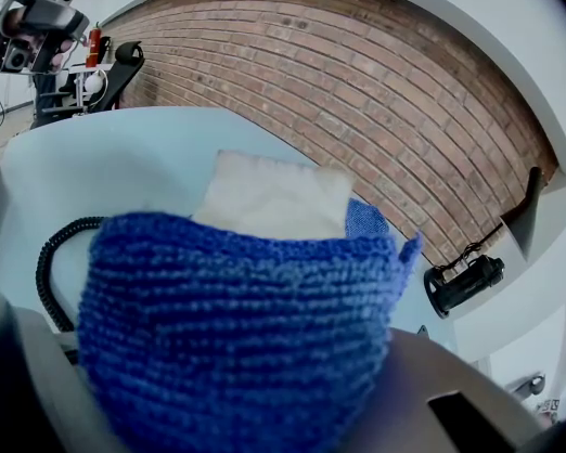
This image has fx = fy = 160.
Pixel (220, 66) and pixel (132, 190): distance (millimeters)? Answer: 795 millimeters
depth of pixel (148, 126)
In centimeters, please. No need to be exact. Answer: 29 centimeters
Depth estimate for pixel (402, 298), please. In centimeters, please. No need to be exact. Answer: 32 centimeters
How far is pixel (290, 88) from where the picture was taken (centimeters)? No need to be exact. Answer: 50 centimeters
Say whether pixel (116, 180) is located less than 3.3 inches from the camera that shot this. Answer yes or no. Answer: No
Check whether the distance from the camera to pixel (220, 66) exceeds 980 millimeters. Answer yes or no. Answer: No
